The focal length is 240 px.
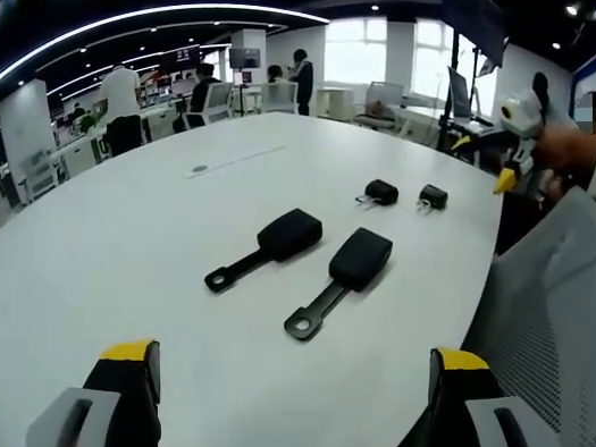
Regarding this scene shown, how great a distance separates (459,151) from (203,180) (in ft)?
1.69

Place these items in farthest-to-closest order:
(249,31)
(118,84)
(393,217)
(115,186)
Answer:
(249,31) → (118,84) → (115,186) → (393,217)

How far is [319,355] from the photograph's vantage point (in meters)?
0.19

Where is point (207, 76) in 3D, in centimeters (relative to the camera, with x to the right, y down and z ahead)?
(-102.1, -169.3, 223.6)

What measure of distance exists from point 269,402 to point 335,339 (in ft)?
0.27

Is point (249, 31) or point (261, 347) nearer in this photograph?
point (261, 347)

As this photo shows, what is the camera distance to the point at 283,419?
0.461 ft

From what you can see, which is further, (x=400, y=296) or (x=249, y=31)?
(x=249, y=31)

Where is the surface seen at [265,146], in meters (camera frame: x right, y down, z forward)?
(-0.092, -0.217, 0.653)

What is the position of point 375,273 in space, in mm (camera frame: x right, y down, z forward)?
(86, 56, 254)

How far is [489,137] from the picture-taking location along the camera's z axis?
1.035ft

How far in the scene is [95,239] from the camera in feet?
1.01

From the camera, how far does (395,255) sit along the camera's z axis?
0.972 ft

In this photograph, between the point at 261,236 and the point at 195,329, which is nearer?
the point at 195,329

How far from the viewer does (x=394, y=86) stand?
2.83m

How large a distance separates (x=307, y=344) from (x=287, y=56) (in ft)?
21.87

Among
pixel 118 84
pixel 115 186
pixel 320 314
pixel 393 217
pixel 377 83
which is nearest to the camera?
pixel 320 314

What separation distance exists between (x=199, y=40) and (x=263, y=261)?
287.65 inches

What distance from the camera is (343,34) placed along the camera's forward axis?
4234 millimetres

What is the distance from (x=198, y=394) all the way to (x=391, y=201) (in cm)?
39.6

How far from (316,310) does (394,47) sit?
5.58 meters

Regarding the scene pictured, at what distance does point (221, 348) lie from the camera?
0.19 metres

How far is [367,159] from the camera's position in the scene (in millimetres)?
586
